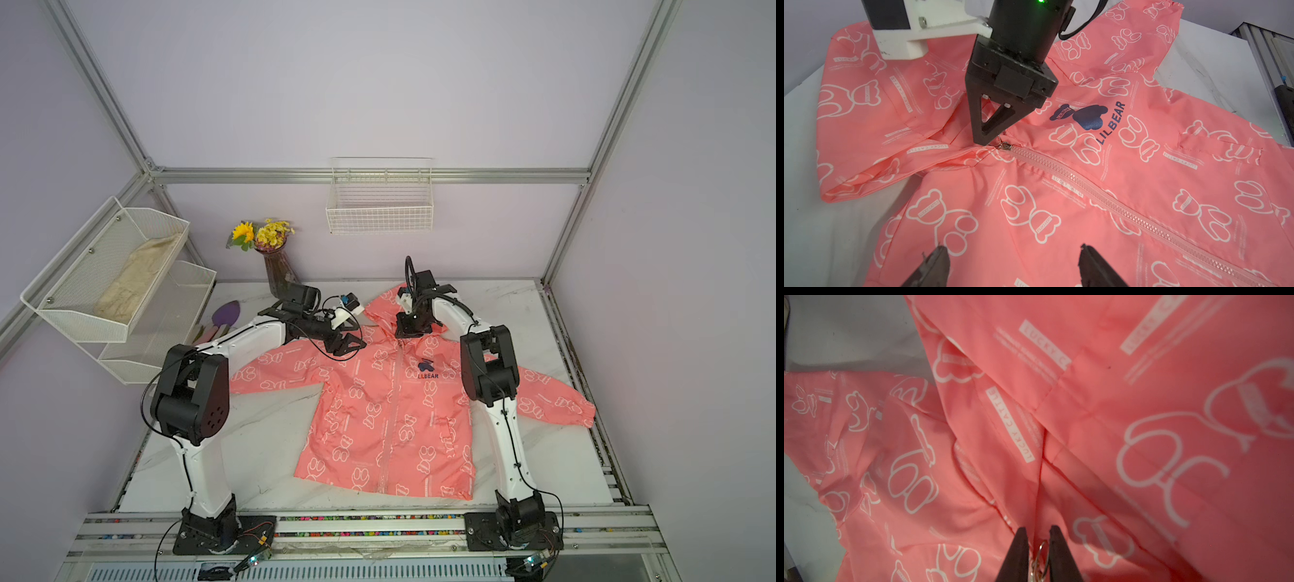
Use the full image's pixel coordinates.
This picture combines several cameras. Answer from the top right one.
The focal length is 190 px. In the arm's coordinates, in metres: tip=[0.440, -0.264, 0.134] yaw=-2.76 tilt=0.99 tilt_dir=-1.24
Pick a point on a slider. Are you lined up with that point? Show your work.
Slider: pixel (1007, 147)
Going straight down, the gripper lands at: (1011, 260)
Error right in the picture: about -0.007 m
Error up in the picture: about 0.109 m
Picture right, in the arm's axes = (cos(yaw), sin(yaw)) = (cos(-2.76), sin(-2.76)) = (-0.928, -0.372)
Picture up, in the arm's axes = (-sin(yaw), cos(yaw)) = (0.372, -0.928)
Move = error right * picture right + error up * picture up = -0.007 * (-0.928, -0.372) + 0.109 * (0.372, -0.928) = (0.047, -0.099) m
Goal = tip + move = (0.440, -0.264) + (0.047, -0.099) = (0.487, -0.363) m
Distance to move = sqrt(0.047^2 + (-0.099)^2) = 0.110 m
Lined up (within 0.02 m)? 0.110 >= 0.02, so no
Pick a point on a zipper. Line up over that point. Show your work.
Zipper: pixel (1119, 209)
Going straight down, the gripper lands at: (1011, 260)
Error right in the picture: about 0.126 m
Error up in the picture: about 0.049 m
Picture right, in the arm's axes = (cos(yaw), sin(yaw)) = (cos(-2.76), sin(-2.76)) = (-0.928, -0.372)
Picture up, in the arm's axes = (-sin(yaw), cos(yaw)) = (0.372, -0.928)
Move = error right * picture right + error up * picture up = 0.126 * (-0.928, -0.372) + 0.049 * (0.372, -0.928) = (-0.099, -0.092) m
Goal = tip + move = (0.440, -0.264) + (-0.099, -0.092) = (0.341, -0.356) m
Distance to move = sqrt((-0.099)^2 + (-0.092)^2) = 0.135 m
Lined up before moving (within 0.02 m)? 0.135 >= 0.02, so no
